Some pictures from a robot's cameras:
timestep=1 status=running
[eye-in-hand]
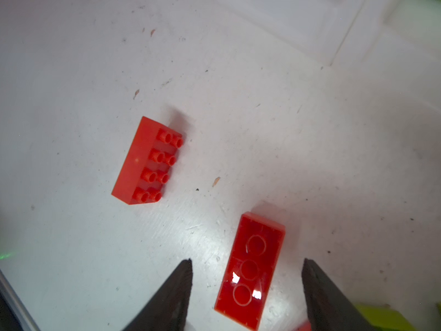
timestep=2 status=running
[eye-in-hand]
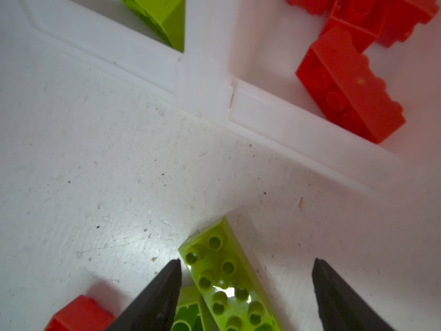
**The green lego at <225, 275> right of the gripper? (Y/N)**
N

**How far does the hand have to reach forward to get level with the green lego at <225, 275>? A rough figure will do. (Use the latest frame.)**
I'd say 11 millimeters.

